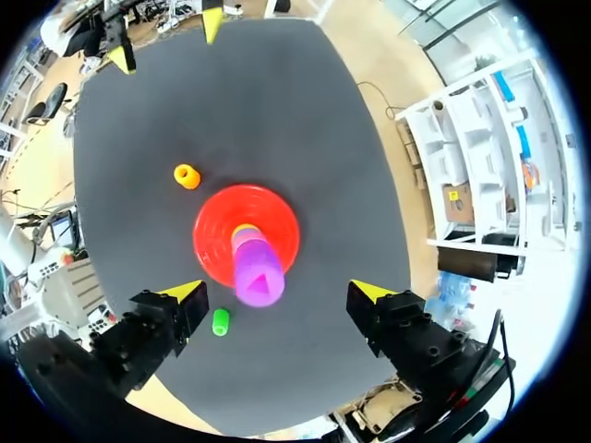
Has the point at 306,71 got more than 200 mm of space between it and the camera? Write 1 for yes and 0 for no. 1
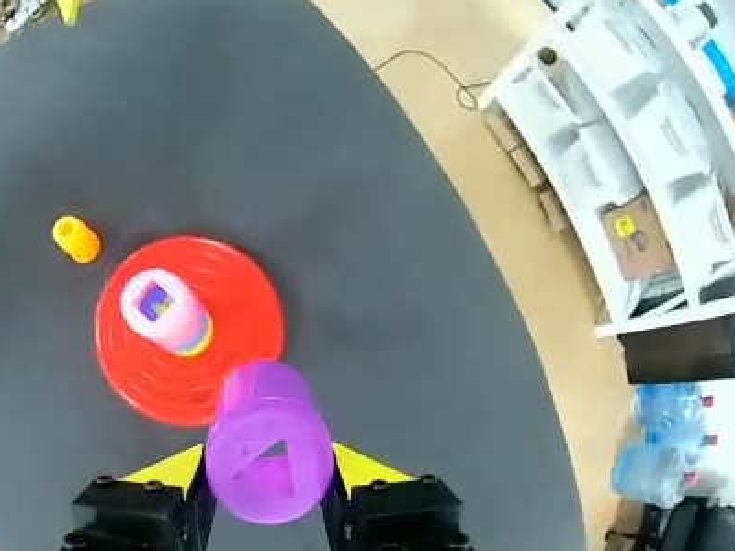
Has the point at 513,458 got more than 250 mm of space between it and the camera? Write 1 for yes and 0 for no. 1
